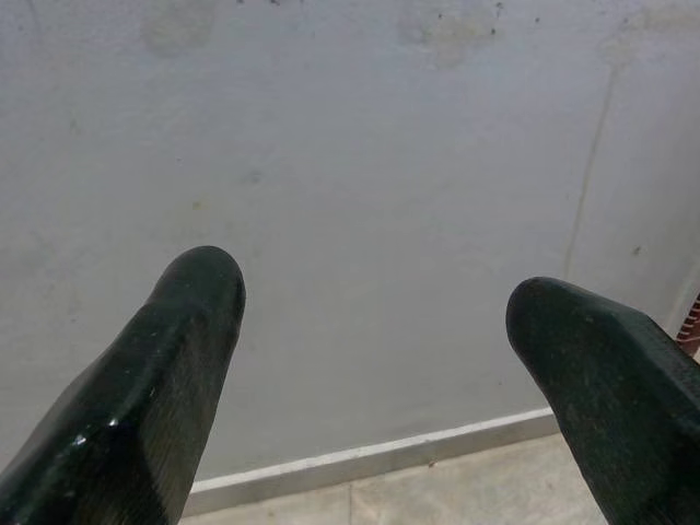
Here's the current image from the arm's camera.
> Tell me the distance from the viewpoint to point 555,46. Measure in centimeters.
Roughly 54.7 centimeters.
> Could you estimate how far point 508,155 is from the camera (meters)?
Roughly 0.615 meters.
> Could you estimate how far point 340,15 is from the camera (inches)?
Roughly 18.8 inches.
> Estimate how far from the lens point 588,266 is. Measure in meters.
Roughly 0.781 meters.
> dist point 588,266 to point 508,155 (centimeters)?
Roughly 30.2 centimeters.
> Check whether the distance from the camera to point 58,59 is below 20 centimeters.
No.
